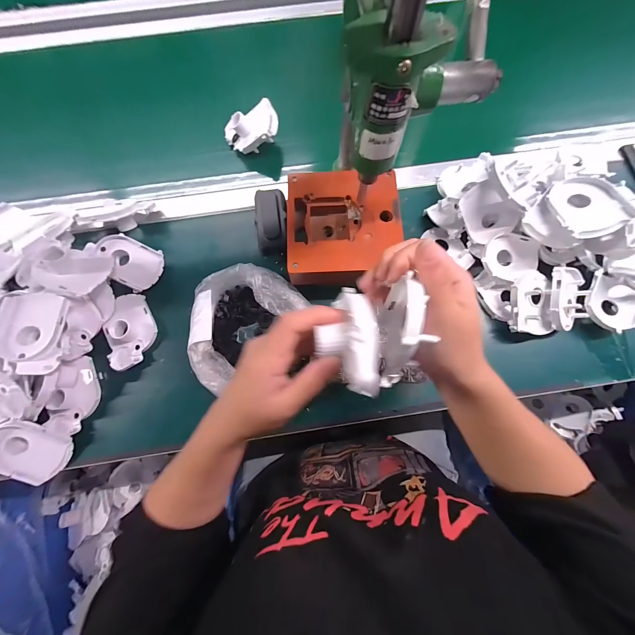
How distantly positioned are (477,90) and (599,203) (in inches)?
9.37

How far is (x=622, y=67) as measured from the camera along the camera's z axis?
42.68 inches

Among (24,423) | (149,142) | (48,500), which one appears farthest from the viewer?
(149,142)

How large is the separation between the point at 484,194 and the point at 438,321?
276 millimetres

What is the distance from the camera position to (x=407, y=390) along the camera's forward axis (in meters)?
0.375

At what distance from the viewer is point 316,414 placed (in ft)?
1.218

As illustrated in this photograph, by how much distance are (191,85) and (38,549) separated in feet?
5.072

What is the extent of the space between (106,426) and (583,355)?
2.169 ft

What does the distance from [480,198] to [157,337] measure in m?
0.486

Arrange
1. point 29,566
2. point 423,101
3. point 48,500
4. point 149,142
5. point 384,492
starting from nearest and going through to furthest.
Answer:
point 423,101 < point 384,492 < point 29,566 < point 48,500 < point 149,142

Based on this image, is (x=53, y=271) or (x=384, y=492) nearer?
(x=384, y=492)

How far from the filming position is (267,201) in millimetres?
423

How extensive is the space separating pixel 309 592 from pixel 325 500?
64mm

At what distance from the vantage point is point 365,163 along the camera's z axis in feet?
0.884

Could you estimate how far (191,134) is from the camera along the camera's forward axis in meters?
1.286

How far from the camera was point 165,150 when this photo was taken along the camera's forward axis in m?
1.274

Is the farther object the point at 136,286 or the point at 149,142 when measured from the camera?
the point at 149,142

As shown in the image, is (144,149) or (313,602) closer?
(313,602)

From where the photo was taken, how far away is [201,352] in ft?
1.144

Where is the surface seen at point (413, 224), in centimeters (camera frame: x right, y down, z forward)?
(15.5, -15.1, 44.5)

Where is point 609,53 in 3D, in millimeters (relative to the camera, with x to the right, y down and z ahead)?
(1148, -1041, 1083)

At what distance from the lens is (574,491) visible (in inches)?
9.54

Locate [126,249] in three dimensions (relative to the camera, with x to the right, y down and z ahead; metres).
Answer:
(-0.277, -0.099, 0.399)
